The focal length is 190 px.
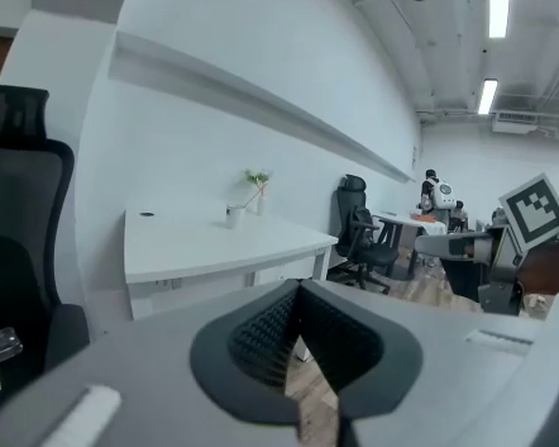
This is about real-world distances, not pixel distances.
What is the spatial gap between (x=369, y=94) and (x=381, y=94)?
39.4cm

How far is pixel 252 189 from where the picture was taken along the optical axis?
121.2 centimetres

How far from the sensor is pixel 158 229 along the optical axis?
0.640 metres

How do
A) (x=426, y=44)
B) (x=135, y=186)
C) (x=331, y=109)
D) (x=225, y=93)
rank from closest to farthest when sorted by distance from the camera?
(x=135, y=186)
(x=225, y=93)
(x=331, y=109)
(x=426, y=44)

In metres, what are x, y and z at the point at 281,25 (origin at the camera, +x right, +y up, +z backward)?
(-0.019, 1.212, -0.801)

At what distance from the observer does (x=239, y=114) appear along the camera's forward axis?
39.60 inches

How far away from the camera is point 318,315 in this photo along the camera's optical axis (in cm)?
9.7

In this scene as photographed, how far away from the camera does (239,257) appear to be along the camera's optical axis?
558 mm

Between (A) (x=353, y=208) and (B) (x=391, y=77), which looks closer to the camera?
(A) (x=353, y=208)

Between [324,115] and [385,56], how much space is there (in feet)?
6.542

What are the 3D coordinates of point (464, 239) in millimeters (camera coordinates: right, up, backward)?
(212, -30, -167)

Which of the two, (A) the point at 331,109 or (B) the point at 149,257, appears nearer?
(B) the point at 149,257

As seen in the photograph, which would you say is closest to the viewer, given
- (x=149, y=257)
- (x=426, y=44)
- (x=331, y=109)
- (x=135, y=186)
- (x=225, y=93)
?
(x=149, y=257)

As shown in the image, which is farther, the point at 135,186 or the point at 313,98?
the point at 313,98

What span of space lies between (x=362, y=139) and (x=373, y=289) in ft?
5.271

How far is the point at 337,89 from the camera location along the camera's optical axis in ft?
4.221

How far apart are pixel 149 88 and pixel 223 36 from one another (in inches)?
17.25

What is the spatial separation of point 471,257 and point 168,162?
1.081m

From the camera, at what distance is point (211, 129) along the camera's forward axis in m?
0.932

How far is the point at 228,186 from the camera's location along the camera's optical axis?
109.9cm

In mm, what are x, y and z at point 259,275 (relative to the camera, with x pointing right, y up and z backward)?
(-143, -378, -1403)

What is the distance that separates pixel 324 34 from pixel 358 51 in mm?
644

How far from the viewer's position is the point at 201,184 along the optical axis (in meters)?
0.989
